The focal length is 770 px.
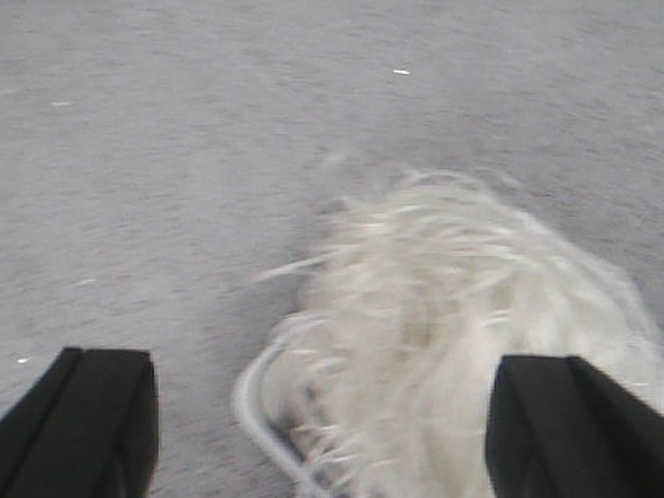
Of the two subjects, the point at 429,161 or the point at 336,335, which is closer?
the point at 336,335

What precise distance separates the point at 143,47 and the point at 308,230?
0.555 ft

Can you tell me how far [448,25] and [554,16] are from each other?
6.5 centimetres

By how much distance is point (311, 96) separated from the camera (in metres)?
0.46

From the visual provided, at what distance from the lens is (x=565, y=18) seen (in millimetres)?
471

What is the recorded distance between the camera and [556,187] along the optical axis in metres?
0.42

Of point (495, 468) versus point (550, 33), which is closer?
point (495, 468)

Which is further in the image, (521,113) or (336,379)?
(521,113)

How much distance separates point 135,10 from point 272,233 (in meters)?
0.19

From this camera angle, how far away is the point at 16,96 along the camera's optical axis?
18.77 inches

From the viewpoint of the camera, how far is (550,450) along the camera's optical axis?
91 millimetres

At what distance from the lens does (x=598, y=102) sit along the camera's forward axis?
445mm

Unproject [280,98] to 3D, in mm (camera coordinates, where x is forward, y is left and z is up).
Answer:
(463, 31, 91)

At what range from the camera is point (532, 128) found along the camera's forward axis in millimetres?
442

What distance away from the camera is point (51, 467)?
8.5cm

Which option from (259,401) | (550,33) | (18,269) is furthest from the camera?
(550,33)

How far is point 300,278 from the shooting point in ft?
1.35

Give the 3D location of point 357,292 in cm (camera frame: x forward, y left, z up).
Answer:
(36.8, -1.2, -2.1)

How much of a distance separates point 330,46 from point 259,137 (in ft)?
0.25

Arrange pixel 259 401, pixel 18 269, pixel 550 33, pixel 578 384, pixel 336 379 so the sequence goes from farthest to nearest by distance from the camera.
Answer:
pixel 550 33
pixel 18 269
pixel 259 401
pixel 336 379
pixel 578 384

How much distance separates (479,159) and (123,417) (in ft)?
1.20

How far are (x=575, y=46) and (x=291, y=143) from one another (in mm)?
181

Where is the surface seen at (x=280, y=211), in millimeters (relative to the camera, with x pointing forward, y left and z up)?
(431, 29, 21)
